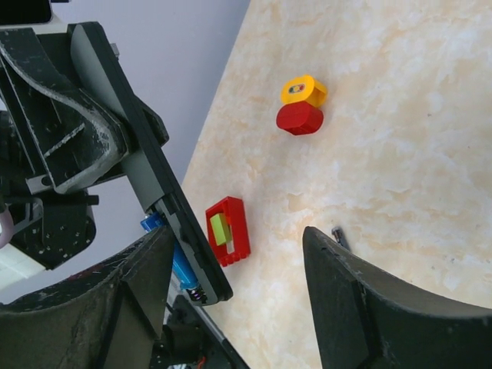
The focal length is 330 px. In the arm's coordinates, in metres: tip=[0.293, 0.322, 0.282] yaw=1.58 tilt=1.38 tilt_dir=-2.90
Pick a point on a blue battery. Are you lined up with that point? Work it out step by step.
Blue battery: at (184, 269)
Where the gripper would land if it went straight down: (447, 283)
Offset right in the image: about -0.029 m
Offset up in the image: about -0.014 m, ignoring height (the point only appears above the landing spot because of the viewpoint)
Image right, in the arm's axes = (cos(yaw), sin(yaw)) = (cos(1.58), sin(1.58)) = (-0.009, 1.000)
Image up, in the arm's axes = (-sin(yaw), cos(yaw)) = (-1.000, -0.009)
Move = offset right * image right + offset up * image up = -0.029 * (-0.009, 1.000) + (-0.014) * (-1.000, -0.009) = (0.014, -0.029) m
New position = tip + move = (0.293, 0.322) + (0.014, -0.029) = (0.307, 0.293) m
Length of the move = sqrt(0.014^2 + (-0.029)^2) = 0.032 m
Lined up (within 0.02 m)? 0.032 >= 0.02, so no
